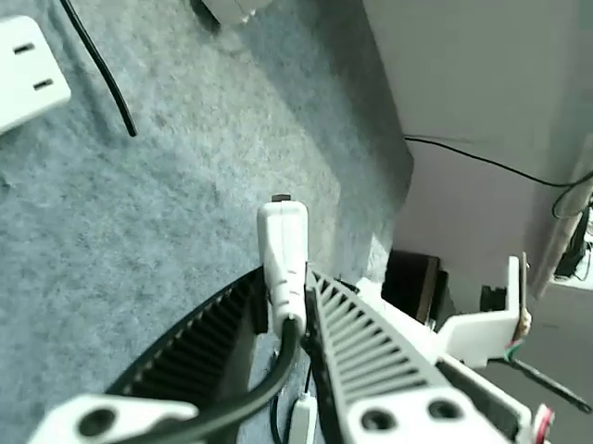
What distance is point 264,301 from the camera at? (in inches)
Approx. 4.8 inches.
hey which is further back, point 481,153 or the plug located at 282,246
Point 481,153.
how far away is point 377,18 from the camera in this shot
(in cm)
Approx. 47.1 centimeters.
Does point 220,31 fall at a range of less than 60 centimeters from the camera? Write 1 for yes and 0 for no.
1
